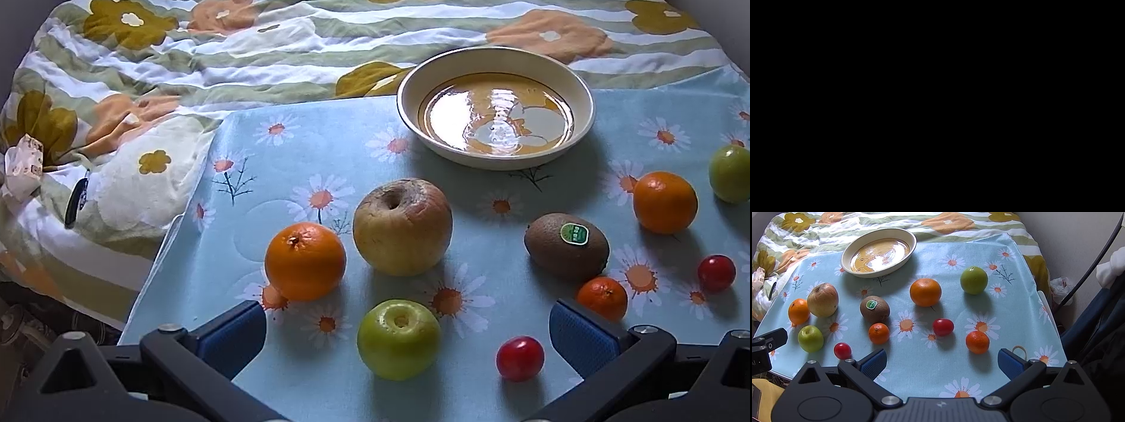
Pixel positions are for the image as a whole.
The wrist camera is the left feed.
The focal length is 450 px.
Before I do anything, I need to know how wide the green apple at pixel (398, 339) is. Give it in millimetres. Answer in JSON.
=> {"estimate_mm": 51}
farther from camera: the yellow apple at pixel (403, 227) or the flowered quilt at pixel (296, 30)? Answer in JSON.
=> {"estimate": "flowered quilt"}
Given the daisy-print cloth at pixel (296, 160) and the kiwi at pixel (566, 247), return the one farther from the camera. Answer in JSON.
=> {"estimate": "daisy-print cloth"}
